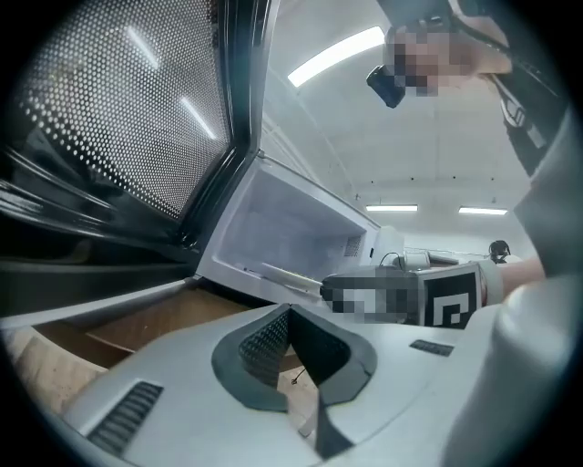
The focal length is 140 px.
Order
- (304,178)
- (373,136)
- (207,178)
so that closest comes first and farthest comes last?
(207,178) < (304,178) < (373,136)

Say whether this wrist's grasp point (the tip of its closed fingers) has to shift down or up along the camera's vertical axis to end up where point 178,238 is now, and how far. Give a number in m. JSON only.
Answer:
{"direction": "up", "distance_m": 0.048}

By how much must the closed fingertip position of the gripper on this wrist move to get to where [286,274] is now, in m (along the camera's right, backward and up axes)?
(-0.019, -0.119, -0.016)

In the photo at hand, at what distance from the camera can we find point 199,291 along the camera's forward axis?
0.556ft

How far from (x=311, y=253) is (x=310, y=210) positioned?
0.736 feet

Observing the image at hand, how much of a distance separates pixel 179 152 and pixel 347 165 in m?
3.879

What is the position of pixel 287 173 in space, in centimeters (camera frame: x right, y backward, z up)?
(-1.0, -25.1, 11.4)

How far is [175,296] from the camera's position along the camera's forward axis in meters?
0.118

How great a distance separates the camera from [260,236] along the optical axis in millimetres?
476

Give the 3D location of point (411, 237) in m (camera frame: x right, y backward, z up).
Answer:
(3.341, -3.176, -0.123)

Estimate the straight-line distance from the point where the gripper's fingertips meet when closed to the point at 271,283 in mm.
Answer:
124

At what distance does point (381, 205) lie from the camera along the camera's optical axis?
9.988 ft

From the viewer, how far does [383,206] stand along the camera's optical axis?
2996mm

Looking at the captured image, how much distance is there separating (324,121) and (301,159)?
1.038 metres

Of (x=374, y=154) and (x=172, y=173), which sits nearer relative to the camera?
(x=172, y=173)

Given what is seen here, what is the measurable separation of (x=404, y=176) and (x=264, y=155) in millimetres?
4051

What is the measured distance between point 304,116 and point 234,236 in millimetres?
2928

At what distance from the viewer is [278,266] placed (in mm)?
489

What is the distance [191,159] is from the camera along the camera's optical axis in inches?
4.04

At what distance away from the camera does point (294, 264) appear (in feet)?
1.655

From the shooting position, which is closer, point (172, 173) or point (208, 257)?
point (172, 173)

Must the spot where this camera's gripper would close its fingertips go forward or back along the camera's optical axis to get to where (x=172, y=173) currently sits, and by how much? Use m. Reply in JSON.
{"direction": "back", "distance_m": 0.022}

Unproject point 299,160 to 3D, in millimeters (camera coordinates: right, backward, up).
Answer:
(129, -2534, 1451)

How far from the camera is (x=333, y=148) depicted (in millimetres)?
2925

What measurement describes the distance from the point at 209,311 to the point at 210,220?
0.115 metres

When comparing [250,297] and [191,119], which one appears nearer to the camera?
[191,119]

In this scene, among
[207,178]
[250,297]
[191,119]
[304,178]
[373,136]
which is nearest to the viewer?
[191,119]
